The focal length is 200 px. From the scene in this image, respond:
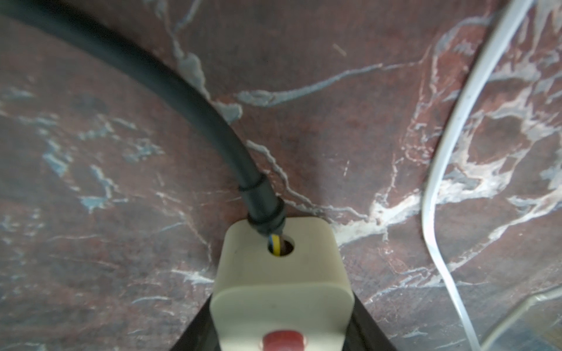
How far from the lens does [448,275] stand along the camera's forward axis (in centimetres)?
12.9

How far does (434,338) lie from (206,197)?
9.08 inches

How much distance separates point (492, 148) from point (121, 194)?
0.499 feet

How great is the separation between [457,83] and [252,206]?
0.083 m

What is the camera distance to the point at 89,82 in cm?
5.4

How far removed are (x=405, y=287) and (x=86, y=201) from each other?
17.2cm

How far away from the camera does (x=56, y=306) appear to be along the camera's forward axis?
0.295 feet

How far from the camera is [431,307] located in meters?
0.146

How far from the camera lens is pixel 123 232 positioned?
0.255 feet

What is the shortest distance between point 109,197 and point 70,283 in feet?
0.164

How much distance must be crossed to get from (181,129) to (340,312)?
0.078 metres

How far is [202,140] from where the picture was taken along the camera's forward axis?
6.6 cm

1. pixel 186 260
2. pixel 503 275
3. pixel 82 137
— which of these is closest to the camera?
pixel 82 137

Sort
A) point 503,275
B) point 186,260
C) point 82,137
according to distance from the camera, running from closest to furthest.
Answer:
point 82,137 < point 186,260 < point 503,275

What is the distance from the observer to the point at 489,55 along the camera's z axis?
0.215 ft

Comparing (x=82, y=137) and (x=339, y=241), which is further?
(x=339, y=241)

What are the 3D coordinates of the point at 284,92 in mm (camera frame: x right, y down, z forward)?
(1, -25, 63)

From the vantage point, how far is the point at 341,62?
61 mm

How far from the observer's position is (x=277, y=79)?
6.1 cm

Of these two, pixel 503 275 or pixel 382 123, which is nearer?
pixel 382 123

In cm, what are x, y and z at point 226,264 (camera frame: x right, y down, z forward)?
(-1.9, 2.9, 6.9)

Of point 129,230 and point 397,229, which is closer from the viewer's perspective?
point 129,230

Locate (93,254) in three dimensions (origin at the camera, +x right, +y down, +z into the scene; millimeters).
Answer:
(-76, 31, 80)
